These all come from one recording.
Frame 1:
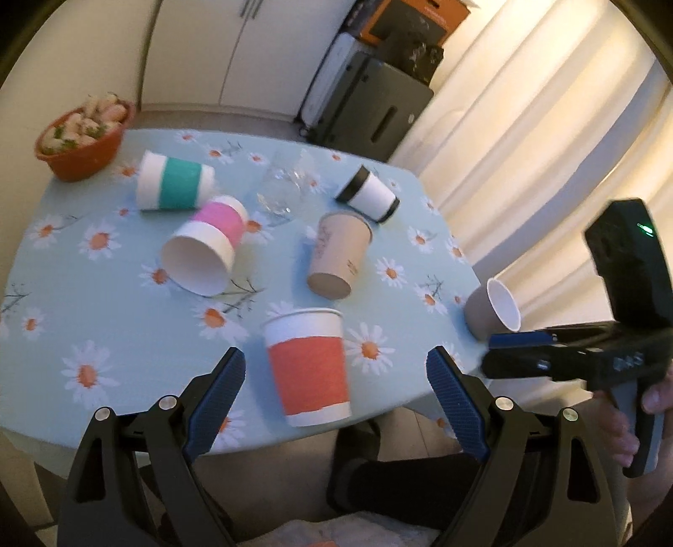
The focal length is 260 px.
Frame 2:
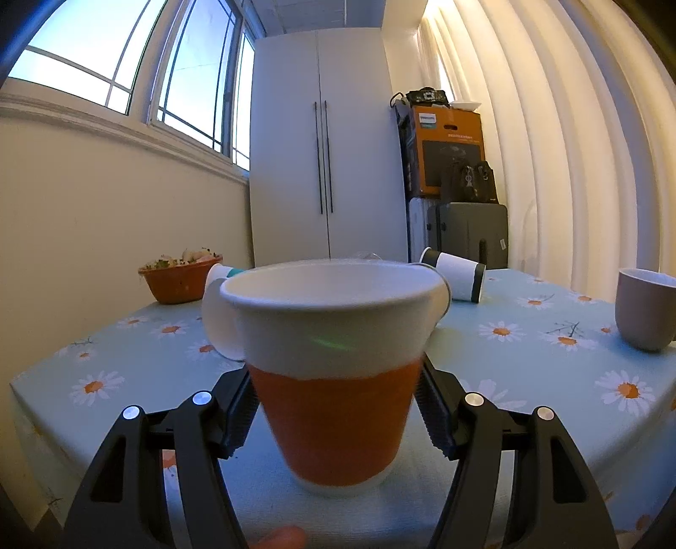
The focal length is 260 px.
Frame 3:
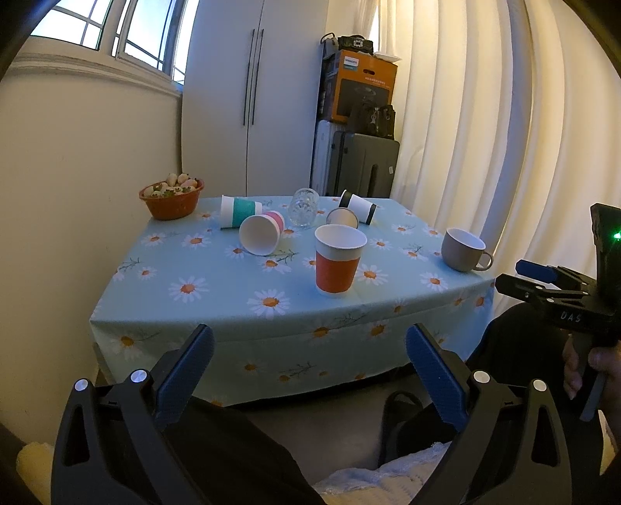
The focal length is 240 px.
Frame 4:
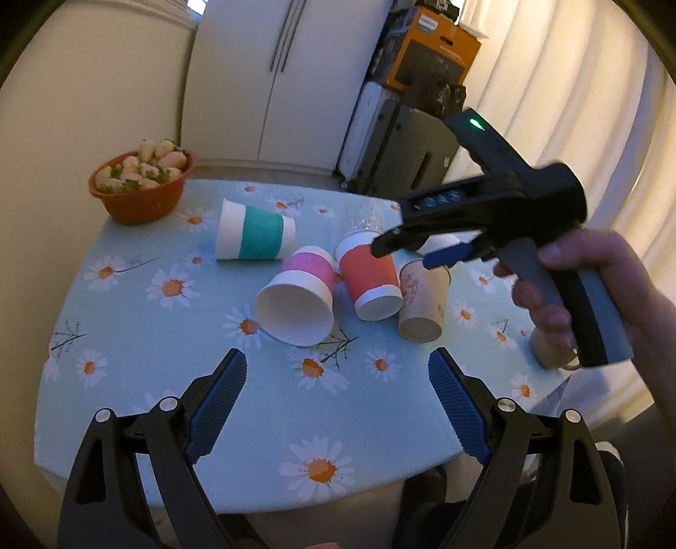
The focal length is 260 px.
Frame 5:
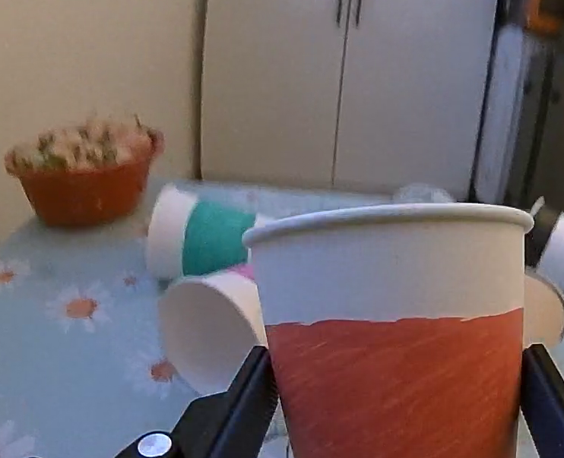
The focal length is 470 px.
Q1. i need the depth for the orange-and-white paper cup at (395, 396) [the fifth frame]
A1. 8.5 centimeters

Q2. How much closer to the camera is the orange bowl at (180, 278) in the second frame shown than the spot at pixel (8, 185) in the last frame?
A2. 37.0 centimeters

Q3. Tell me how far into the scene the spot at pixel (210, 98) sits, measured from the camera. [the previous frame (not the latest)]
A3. 104.5 centimeters

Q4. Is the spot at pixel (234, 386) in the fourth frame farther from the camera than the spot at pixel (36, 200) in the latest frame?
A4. No

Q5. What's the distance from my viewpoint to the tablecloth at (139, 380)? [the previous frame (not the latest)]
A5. 17.0 centimeters

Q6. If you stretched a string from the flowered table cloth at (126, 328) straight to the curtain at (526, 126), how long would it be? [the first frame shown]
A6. 118.7 centimeters

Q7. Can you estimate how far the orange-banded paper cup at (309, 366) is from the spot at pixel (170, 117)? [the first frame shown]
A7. 157.5 centimeters

